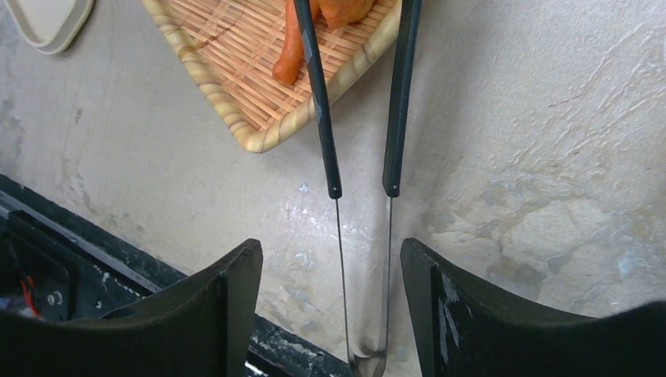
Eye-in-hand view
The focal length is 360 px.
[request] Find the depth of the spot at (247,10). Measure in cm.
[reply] 20.3 centimetres.
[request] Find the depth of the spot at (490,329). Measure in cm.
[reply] 6.8 centimetres.
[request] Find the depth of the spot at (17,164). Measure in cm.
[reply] 37.2 centimetres.
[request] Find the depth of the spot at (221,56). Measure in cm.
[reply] 20.1 centimetres.
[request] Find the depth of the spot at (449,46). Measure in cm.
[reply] 17.0 centimetres.
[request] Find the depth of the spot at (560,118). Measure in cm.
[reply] 15.3 centimetres.
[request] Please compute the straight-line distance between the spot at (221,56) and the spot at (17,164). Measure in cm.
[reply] 31.9 centimetres.
